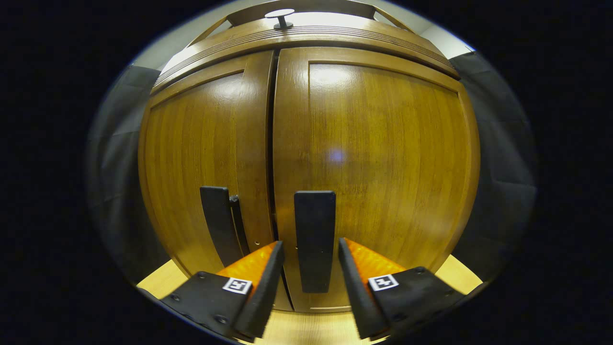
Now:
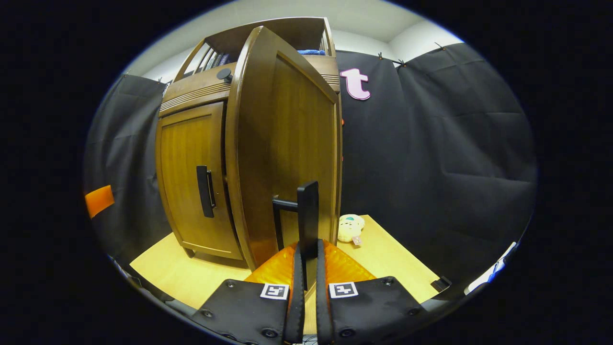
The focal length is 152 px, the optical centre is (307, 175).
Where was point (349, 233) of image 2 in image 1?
hidden
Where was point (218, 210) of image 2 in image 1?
hidden
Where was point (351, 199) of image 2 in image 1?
hidden
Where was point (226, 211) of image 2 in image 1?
hidden
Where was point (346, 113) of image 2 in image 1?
hidden
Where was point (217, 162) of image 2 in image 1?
[255, 175]
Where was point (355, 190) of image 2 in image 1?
hidden
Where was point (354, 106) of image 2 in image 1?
hidden
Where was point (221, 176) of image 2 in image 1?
[265, 206]
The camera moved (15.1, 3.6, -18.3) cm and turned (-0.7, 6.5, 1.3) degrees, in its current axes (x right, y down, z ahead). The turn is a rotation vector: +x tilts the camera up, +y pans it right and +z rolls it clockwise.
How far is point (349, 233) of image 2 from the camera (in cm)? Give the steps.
Same point in image 1: hidden, so can't triangulate
Depth: about 65.3 cm
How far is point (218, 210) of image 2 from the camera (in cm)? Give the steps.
Same point in image 1: hidden, so can't triangulate
Depth: about 35.0 cm
